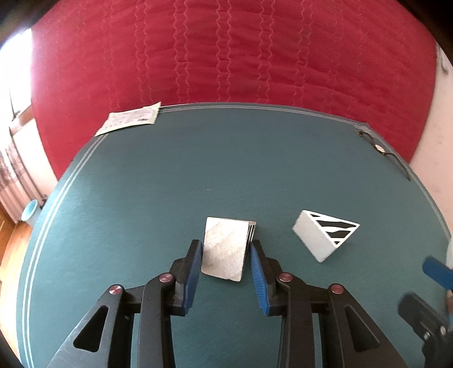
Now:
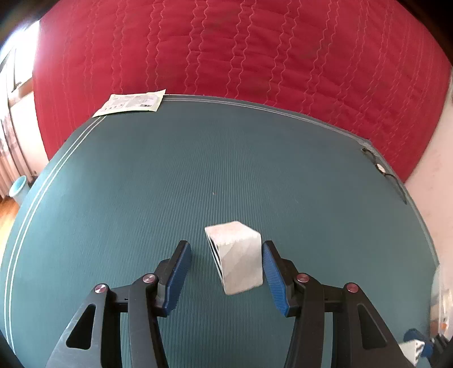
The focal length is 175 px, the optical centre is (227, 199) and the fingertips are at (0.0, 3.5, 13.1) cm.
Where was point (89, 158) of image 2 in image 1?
[95, 173]
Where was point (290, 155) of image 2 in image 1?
[284, 148]
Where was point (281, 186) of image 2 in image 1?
[276, 177]
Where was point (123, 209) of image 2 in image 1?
[130, 215]
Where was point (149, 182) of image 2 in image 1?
[152, 188]
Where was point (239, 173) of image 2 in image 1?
[234, 171]
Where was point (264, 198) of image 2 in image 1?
[260, 190]
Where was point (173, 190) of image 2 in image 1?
[175, 193]
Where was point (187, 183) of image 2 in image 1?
[187, 185]
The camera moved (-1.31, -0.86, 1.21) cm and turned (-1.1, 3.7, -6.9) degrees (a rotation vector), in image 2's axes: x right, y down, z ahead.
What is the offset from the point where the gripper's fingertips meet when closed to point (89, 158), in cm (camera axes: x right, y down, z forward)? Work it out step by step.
Match in image 1: (95, 173)
Lens distortion: too large to triangulate
Estimated depth ~ 16.9 cm
Right of the camera ~ -17.9 cm
Down from the camera ~ -5.2 cm
From the fingertips = (right, down, depth) - fingertips = (-17.9, -5.2, 16.9) - (0.0, 3.5, 13.1) = (-17.9, -8.7, 3.8) cm
Would the fingertips close on that exact spot? no
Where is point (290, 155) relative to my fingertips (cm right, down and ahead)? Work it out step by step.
Match in image 1: (284, 148)
Lens distortion: small
With the camera's turn undone = (284, 148) rotated by (1.1, -3.7, 6.9) degrees = (278, 152)
Shift in x = 278 - 290 = -12 px
Pixels from centre = 278 - 227 = 51 px
Depth = (focal length * move right - pixels from centre * move ahead) / shift = (175 * (-1.31) - 51 * 1.21) / (-12) = (-229.25 - 61.71) / (-12) = -290.96 / (-12) = 24.2 cm
Right of the camera ~ 9.2 cm
Down from the camera ~ -6.4 cm
From the fingertips = (right, down, depth) - fingertips = (9.2, -6.4, 24.2) - (0.0, 3.5, 13.1) = (9.2, -9.9, 11.1) cm
Would the fingertips close on that exact spot? no
